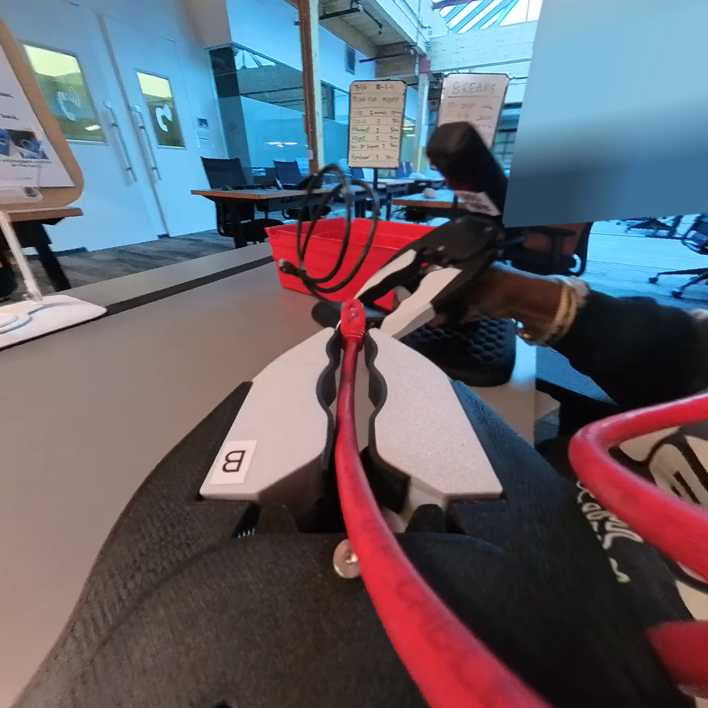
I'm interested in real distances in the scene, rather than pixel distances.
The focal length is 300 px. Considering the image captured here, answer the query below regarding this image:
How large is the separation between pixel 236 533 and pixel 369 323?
209mm

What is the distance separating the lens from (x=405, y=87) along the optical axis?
126.7cm

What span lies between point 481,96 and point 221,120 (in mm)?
5374

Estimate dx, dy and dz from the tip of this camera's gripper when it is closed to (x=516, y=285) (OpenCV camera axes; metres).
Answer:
(0.157, -0.056, 0.142)

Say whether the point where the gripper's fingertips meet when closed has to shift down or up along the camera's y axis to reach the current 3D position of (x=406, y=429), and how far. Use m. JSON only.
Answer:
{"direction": "down", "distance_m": 0.029}

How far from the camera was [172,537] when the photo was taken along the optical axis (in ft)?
0.184

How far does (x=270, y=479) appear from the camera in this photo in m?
0.066

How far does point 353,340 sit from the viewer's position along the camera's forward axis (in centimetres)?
13.1

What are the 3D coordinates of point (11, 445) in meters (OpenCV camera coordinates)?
(-0.266, 0.071, 0.231)

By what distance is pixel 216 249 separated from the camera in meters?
3.962

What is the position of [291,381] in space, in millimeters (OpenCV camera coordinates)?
(-20, 9, 94)

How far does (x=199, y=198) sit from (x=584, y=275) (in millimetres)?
5479

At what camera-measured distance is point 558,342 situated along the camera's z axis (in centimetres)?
29.9

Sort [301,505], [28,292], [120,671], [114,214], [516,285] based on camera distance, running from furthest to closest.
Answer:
[114,214]
[28,292]
[516,285]
[301,505]
[120,671]

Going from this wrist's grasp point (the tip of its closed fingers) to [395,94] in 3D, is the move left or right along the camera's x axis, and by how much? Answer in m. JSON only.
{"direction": "right", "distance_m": 0.182}

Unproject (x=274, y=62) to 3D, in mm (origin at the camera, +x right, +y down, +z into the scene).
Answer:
(-1287, -4707, 4790)

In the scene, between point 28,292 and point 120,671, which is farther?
point 28,292

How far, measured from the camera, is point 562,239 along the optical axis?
171.5cm

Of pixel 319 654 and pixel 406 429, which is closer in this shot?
pixel 319 654

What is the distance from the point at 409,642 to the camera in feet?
0.134

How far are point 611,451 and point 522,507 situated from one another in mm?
234

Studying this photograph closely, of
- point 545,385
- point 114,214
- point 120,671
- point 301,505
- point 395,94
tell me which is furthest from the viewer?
point 114,214

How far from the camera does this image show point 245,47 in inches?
170.39

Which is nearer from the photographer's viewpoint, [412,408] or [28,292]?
[412,408]

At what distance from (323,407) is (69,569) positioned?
0.190 metres

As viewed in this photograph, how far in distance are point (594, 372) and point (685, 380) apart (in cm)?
6.2

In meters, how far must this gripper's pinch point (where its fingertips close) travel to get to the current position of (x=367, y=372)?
0.182
